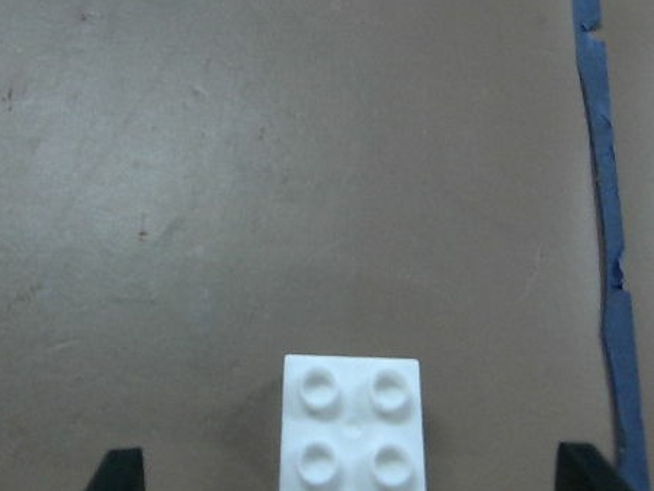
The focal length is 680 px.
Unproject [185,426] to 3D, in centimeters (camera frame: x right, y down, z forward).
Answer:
(-3.6, 4.6, 17.1)

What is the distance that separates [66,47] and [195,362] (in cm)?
11.5

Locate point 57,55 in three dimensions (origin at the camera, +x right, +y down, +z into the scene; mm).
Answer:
(-88, -62, 214)

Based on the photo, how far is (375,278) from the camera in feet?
0.63

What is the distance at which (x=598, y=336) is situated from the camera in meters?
0.19

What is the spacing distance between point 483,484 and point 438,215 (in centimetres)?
7.4

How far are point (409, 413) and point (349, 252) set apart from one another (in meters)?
0.05

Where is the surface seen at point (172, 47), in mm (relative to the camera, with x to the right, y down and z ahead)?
(-51, -66, 219)

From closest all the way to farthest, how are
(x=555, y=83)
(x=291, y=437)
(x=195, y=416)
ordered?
(x=291, y=437), (x=195, y=416), (x=555, y=83)

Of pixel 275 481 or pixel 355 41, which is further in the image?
pixel 355 41

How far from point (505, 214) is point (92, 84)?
0.13 metres

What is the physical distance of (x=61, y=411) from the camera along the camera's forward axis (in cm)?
17.0

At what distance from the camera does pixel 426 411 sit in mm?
177

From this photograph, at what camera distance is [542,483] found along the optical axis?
0.565 feet

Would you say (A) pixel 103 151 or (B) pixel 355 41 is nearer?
(A) pixel 103 151

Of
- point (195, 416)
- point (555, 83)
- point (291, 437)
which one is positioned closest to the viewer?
point (291, 437)

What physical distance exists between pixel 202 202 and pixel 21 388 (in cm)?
7.0

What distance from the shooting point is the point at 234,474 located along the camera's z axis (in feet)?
0.55

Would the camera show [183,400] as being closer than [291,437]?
No

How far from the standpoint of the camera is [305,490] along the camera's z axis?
5.77 inches

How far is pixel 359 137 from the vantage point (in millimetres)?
210

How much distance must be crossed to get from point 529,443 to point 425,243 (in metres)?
0.06

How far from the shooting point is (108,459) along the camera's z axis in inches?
5.46
